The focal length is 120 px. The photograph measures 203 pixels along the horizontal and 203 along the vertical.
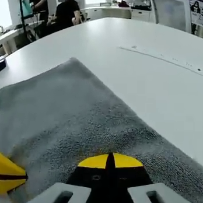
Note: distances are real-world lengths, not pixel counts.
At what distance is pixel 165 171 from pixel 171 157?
0.056 feet

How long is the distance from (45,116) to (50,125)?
2.2 centimetres

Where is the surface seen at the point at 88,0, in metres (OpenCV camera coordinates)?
(-0.574, -4.005, 3.659)

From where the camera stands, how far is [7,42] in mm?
1738

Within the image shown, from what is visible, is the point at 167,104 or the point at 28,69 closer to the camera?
the point at 167,104

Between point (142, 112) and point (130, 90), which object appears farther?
point (130, 90)

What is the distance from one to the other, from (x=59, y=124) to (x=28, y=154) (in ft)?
0.191

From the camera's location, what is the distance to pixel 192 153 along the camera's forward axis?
11.2 centimetres

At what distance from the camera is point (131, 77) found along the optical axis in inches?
8.86

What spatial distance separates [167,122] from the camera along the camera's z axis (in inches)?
5.87

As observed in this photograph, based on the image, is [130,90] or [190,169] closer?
[190,169]

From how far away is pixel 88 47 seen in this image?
13.81 inches

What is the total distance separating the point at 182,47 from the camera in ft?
1.182

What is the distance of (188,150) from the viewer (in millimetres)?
115

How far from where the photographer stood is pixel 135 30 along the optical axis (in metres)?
0.494

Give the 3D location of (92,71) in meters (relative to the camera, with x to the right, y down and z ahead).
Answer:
(-0.020, -0.061, 0.245)

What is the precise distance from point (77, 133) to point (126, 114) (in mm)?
64
